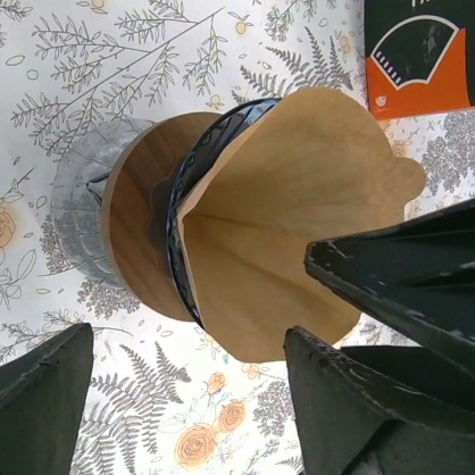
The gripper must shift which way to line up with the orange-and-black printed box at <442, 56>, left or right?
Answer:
right
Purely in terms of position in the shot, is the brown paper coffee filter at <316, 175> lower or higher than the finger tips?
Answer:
higher
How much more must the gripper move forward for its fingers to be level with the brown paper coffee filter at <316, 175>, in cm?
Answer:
6.9 centimeters
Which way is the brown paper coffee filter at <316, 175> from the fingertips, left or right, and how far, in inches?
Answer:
2.1 inches to the right
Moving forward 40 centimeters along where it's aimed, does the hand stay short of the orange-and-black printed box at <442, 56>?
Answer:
no
